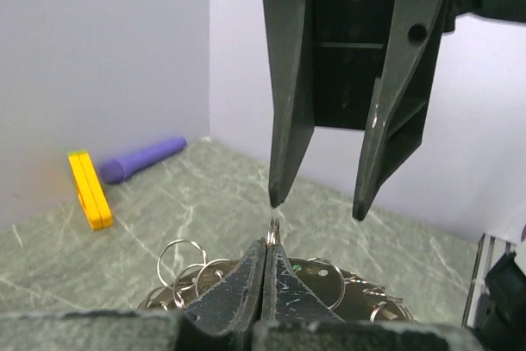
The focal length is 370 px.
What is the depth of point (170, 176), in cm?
80.6
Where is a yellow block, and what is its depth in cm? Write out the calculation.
Position in the image: (90, 196)
Opposite edges: (74, 152), (103, 227)
Apparent span = √((103 - 74)² + (227 - 152)²) = 80 px
Real span ≈ 14.4 cm
Distance = focal length · real span / apparent span = 370 · 14.4 / 80 = 66.6 cm
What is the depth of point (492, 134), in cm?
66.7
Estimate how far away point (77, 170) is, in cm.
63.8
